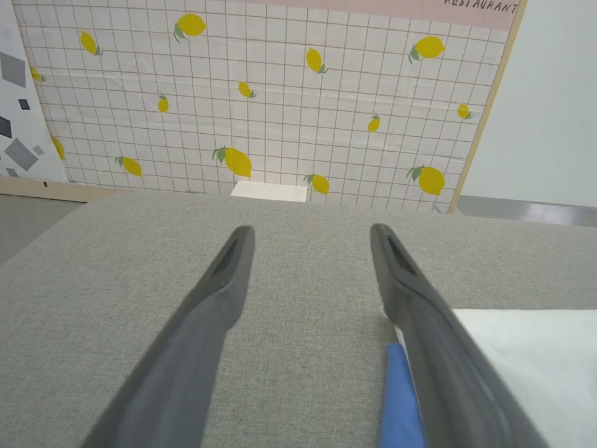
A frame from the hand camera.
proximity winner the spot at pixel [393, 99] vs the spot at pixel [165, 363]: The spot at pixel [165, 363]
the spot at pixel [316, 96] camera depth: 825 mm
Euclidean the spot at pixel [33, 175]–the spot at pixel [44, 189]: 56 mm
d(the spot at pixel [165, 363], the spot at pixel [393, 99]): 887 mm
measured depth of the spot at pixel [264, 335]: 249 mm
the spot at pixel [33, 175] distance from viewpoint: 1028 mm
